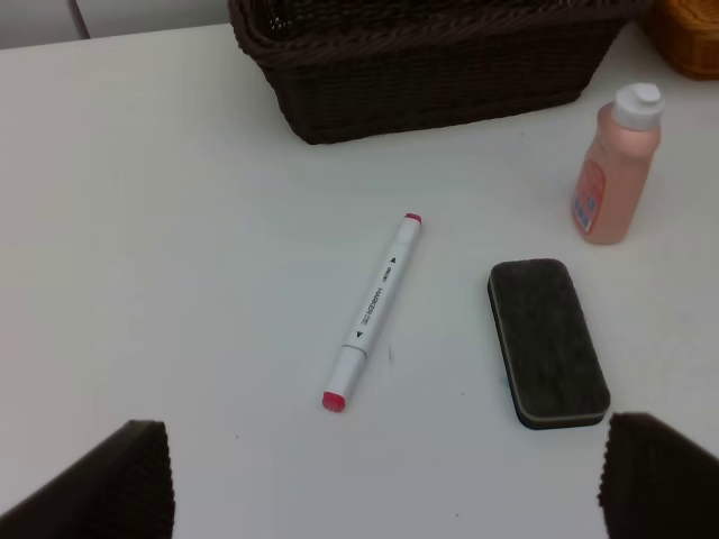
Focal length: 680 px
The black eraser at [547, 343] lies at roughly 42.3 centimetres from the camera.
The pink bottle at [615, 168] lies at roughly 43.0 centimetres from the camera.
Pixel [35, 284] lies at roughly 48.0 centimetres from the camera.
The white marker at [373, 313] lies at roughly 44.8 centimetres from the camera.
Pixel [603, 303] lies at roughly 46.1 centimetres from the camera.
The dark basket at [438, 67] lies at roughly 50.2 centimetres from the camera.
